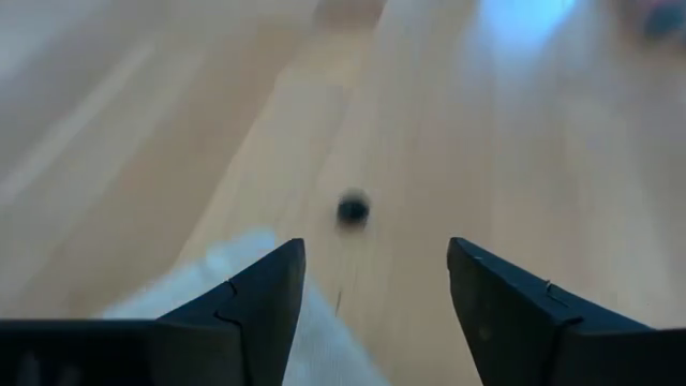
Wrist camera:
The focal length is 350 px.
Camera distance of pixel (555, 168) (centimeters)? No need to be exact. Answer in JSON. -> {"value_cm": 21}
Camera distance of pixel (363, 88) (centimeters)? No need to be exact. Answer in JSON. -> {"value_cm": 22}
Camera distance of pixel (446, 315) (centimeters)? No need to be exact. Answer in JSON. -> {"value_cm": 15}
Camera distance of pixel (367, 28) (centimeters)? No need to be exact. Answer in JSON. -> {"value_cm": 26}
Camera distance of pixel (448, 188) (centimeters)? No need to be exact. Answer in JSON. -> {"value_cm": 19}
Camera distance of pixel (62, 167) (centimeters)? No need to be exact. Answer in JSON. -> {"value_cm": 16}
